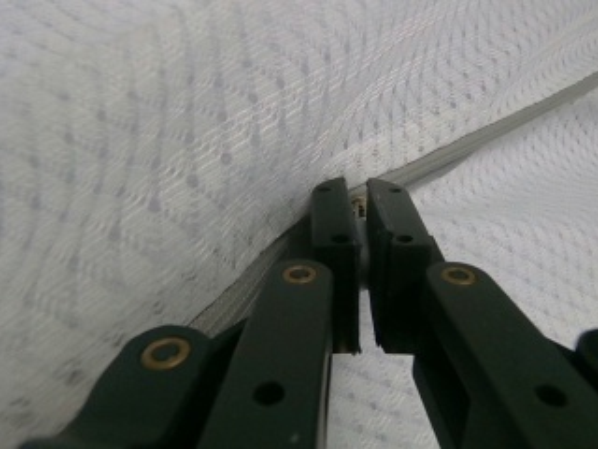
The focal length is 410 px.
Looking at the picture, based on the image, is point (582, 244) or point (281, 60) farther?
point (582, 244)

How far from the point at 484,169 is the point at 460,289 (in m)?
0.099

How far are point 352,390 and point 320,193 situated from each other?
52 millimetres

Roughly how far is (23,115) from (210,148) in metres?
0.041

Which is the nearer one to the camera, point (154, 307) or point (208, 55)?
point (154, 307)

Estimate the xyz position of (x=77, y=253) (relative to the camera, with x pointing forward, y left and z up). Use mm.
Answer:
(92, 48, -6)

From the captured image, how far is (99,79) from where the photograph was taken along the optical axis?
0.333ft

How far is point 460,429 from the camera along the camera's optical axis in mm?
62

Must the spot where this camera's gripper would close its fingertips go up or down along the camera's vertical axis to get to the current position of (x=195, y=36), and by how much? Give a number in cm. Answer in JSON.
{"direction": "up", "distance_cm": 4.7}

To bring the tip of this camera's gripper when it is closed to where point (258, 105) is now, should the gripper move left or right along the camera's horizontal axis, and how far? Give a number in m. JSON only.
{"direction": "left", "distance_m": 0.024}

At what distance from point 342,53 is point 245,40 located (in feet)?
0.109

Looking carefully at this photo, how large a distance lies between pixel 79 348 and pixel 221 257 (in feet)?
0.113

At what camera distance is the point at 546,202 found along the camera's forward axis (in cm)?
16.0

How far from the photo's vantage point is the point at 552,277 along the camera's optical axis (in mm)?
151

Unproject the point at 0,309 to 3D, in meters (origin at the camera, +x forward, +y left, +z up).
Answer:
(0.082, 0.057, -0.016)

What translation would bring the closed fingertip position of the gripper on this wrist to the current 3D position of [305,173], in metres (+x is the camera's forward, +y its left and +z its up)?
(0.007, 0.011, 0.010)

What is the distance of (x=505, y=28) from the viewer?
16.7 centimetres

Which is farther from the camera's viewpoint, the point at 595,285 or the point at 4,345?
the point at 595,285

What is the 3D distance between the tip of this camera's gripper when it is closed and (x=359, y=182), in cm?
1.9

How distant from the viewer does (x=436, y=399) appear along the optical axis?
0.231 ft

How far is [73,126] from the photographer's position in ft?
0.317

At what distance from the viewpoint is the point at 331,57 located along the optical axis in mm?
131

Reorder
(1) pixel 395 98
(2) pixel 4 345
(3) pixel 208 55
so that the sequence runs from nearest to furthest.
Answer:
(2) pixel 4 345 < (3) pixel 208 55 < (1) pixel 395 98

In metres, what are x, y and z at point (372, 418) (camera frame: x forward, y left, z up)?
(0.110, -0.020, -0.053)

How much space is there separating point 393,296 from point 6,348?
7.5 centimetres

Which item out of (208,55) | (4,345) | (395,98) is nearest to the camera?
(4,345)

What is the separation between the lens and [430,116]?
146mm
